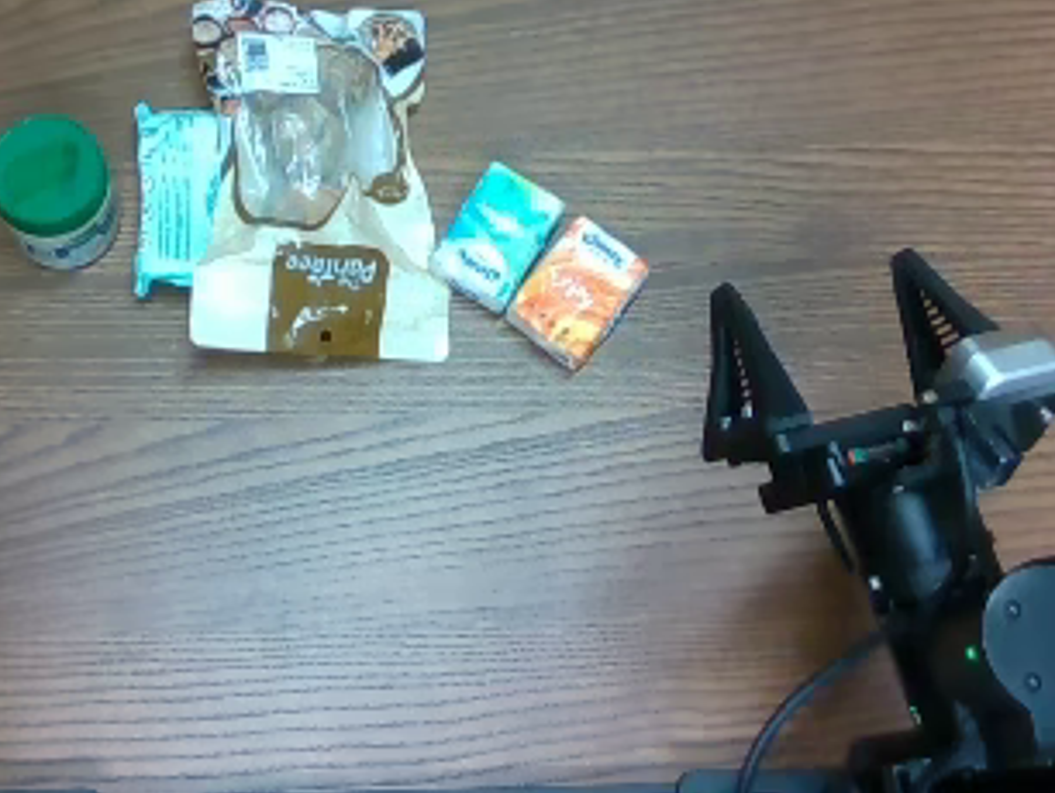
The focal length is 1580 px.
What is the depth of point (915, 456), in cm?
67.5
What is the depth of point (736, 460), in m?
0.70
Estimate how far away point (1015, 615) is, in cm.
58.8
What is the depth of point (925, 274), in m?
0.73
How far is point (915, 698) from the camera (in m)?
0.67
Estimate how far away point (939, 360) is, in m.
0.75
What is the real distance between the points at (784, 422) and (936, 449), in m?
0.07
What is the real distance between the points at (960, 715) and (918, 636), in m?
0.03
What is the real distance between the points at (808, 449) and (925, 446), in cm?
5.0
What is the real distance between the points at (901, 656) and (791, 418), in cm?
11.3
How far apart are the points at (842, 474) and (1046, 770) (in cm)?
14.4
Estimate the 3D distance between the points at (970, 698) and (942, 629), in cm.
2.8
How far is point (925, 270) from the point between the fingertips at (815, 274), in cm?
5.1
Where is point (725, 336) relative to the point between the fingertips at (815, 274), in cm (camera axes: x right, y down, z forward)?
-4.6, 2.8, -1.6
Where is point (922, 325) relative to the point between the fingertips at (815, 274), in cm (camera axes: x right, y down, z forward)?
5.4, 2.5, 1.1
